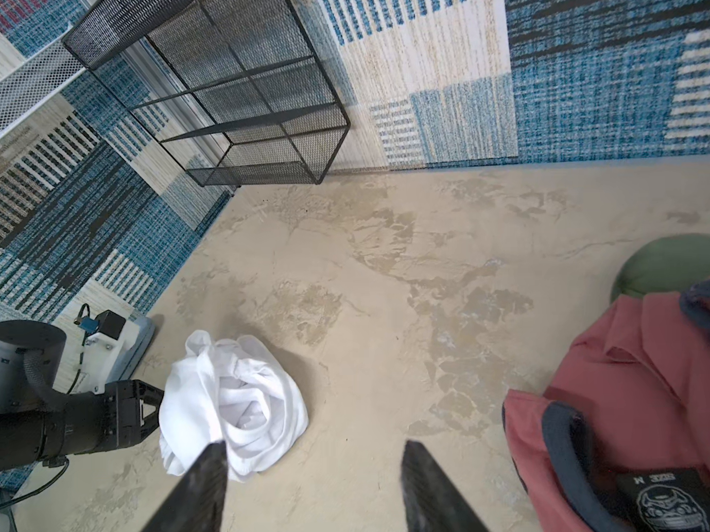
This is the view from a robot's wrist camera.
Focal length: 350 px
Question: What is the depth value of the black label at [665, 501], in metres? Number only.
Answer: 0.205

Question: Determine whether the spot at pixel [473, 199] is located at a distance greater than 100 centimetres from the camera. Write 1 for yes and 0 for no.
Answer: 0

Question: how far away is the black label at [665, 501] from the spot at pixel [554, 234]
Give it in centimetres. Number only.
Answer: 25.3

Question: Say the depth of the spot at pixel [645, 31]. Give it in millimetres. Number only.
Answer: 359

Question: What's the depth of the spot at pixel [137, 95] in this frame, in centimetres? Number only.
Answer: 66.2

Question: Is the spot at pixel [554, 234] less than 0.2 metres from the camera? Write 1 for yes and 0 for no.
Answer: 0

